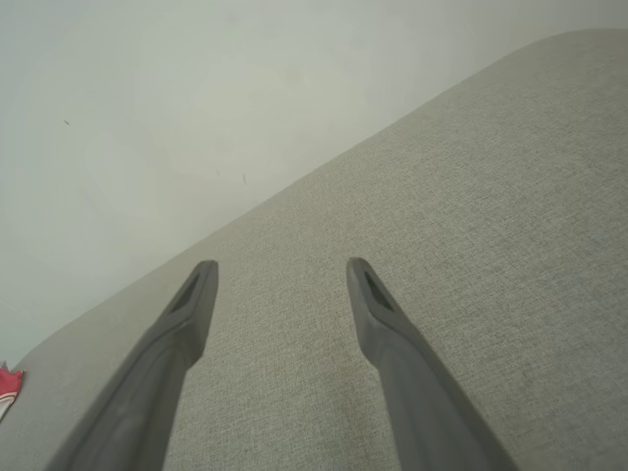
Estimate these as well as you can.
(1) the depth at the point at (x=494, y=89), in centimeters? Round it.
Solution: Around 36 cm
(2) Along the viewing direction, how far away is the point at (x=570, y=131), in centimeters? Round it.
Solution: Around 25 cm
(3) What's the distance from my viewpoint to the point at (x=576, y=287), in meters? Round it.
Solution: Around 0.16 m
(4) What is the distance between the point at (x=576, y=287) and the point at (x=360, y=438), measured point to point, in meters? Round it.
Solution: Around 0.13 m
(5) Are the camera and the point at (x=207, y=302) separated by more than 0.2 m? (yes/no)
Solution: No
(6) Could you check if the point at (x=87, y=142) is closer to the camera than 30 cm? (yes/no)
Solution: No
